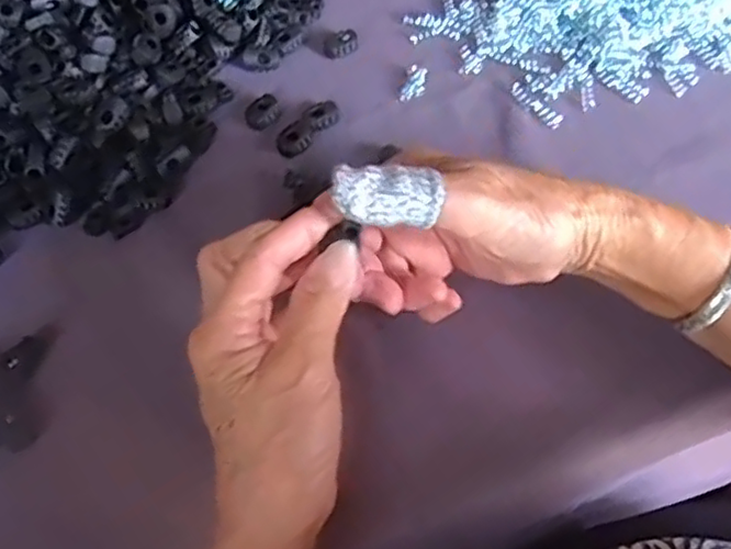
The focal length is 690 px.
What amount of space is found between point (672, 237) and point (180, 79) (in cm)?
28.4

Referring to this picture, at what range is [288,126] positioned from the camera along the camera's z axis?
0.403 meters

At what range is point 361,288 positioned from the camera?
12.53 inches

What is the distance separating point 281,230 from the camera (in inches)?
11.15

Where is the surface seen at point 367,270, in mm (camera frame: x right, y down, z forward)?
(1, -2, 323)

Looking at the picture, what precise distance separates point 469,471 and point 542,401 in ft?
0.170

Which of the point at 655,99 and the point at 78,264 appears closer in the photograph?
the point at 78,264

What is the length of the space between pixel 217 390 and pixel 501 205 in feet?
0.434

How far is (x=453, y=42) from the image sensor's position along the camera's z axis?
441 mm

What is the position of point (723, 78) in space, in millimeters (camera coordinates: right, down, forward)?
(224, -123, 434)

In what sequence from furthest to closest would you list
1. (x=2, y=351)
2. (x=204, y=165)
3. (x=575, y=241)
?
(x=204, y=165) > (x=2, y=351) > (x=575, y=241)

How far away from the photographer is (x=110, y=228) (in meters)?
0.372

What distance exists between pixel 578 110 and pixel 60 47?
305 millimetres

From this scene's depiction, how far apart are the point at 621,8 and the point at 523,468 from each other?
291mm

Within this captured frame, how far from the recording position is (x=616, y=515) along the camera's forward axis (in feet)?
1.331

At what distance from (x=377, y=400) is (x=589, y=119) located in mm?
216

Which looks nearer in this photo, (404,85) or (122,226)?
(122,226)

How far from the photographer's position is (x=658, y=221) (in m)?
0.297

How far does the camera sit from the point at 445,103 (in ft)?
1.390

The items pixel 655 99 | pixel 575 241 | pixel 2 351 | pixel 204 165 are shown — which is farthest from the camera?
pixel 655 99

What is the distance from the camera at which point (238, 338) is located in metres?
0.272

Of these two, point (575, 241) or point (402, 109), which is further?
point (402, 109)

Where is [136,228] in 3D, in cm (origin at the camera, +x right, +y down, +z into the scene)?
(-12.4, -2.5, 37.5)
